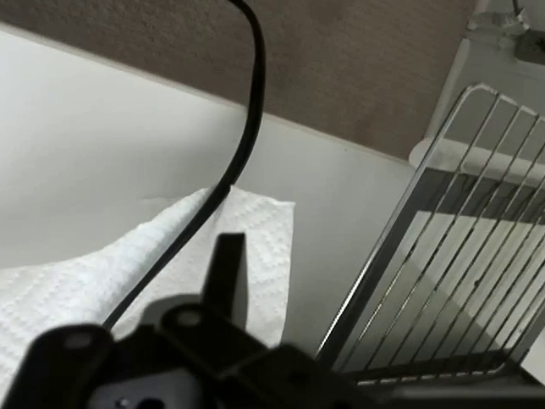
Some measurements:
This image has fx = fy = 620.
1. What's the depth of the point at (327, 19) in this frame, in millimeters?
1261 millimeters
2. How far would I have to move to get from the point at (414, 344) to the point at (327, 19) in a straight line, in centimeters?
94.7 centimeters
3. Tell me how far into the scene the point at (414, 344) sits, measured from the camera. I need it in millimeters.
446 millimeters
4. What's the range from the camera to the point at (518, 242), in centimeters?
44.5 centimeters
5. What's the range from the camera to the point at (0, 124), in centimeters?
24.9 centimeters
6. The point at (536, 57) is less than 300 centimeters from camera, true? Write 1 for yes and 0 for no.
1
